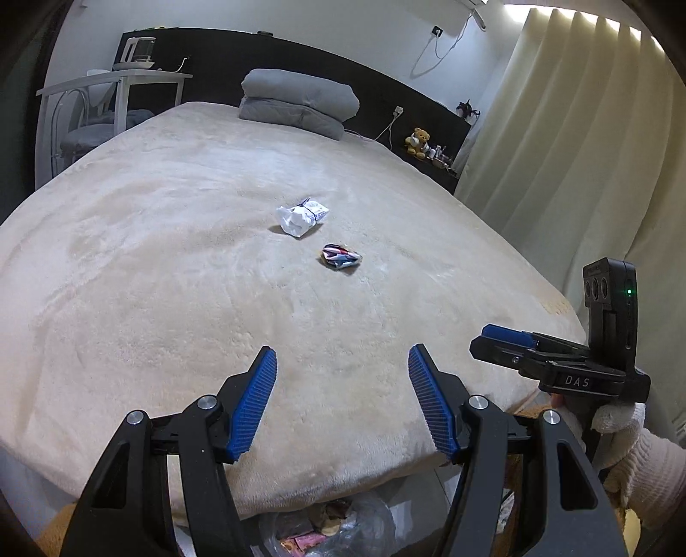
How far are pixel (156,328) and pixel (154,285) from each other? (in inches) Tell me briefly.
Straight-line distance, pixel (156,328) to pixel (154,285): 1.8 inches.
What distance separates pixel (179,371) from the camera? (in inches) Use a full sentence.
From the viewpoint of this photo, pixel (179,371) is 6.5 inches away.
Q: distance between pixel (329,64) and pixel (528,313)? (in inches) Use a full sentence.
The distance separating pixel (329,64) and pixel (528,313) is roughly 76.4 inches.
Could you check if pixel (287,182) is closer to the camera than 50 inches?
yes
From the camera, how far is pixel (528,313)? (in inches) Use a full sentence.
In this image, the depth of pixel (528,313) is roughly 18.9 inches.
